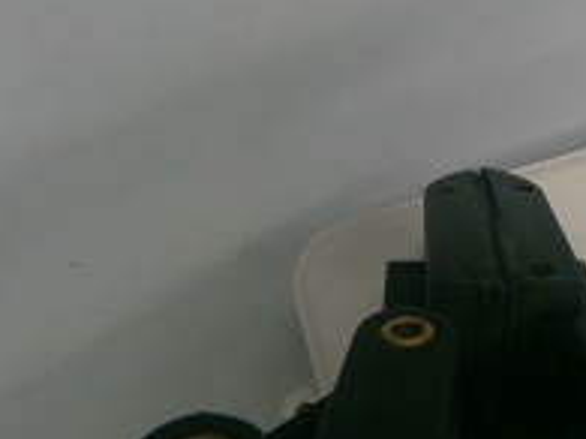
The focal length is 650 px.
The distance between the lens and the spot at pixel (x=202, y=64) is 6.5in.
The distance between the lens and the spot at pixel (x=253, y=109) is 6.3in.
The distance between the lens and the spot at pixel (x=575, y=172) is 4.5in.
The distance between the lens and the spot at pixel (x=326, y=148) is 6.1in.
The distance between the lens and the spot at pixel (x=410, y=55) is 6.3in.
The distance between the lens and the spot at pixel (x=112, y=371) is 5.8in.
